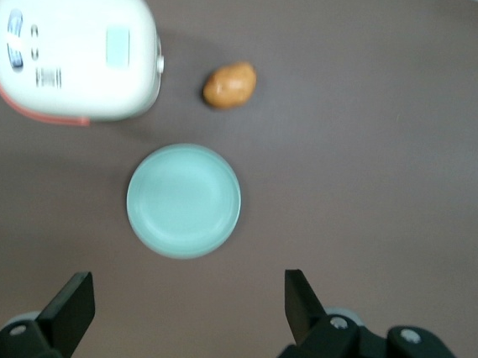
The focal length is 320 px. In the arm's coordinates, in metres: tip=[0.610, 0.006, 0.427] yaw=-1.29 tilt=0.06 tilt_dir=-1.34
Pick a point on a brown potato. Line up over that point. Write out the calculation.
Brown potato: pixel (230, 85)
Going straight down, the gripper lands at: (195, 156)
Gap right in the picture ≈ 0.060 m
Gap up in the picture ≈ 0.118 m
Picture right, in the arm's axes = (cos(yaw), sin(yaw)) = (cos(-1.29), sin(-1.29)) = (0.277, -0.961)
Picture up, in the arm's axes = (-sin(yaw), cos(yaw)) = (0.961, 0.277)
Move = gap right × picture right + gap up × picture up = 0.060 × (0.277, -0.961) + 0.118 × (0.961, 0.277) = (0.130, -0.025) m
Target = tip + move = (0.610, 0.006) + (0.130, -0.025) = (0.740, -0.019) m
Distance to move = √(0.130² + (-0.025)²) = 0.132 m
Lined up to begin with (within 0.02 m)? 0.132 ≥ 0.02, so no
